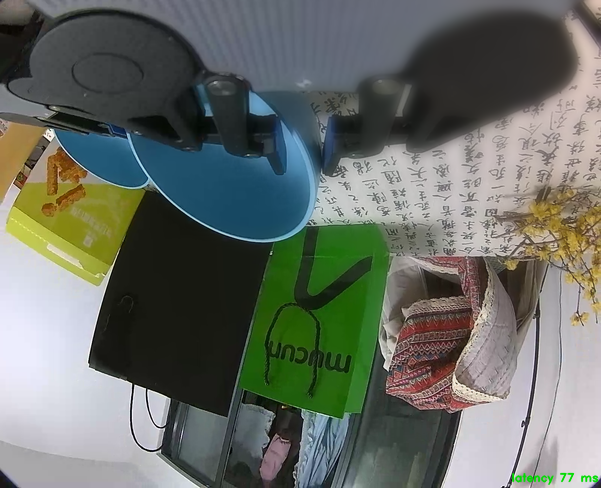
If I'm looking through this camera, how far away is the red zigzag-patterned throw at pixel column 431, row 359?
About 765 millimetres
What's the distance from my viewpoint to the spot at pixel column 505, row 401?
About 1043 millimetres
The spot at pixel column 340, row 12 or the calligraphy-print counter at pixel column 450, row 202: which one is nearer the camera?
The spot at pixel column 340, row 12
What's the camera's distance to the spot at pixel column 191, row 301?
About 419 millimetres
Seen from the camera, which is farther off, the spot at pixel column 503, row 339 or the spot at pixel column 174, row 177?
The spot at pixel column 503, row 339
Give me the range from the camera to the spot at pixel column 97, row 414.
About 1769 millimetres
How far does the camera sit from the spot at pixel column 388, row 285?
About 1031 millimetres
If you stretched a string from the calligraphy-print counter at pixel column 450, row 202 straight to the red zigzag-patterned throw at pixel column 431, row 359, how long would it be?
About 661 millimetres
